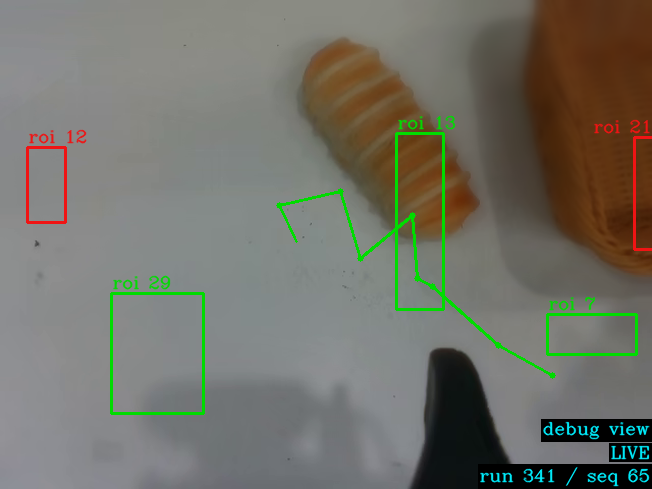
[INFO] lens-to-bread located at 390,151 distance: 15.2 inches
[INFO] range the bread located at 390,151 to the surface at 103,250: 7.4 inches
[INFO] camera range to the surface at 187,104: 16.5 inches
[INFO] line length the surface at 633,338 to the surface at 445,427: 14.8 inches
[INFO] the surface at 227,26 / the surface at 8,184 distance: 7.0 inches
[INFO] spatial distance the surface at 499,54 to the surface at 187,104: 8.9 inches
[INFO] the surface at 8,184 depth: 15.5 inches
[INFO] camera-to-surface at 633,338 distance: 16.6 inches
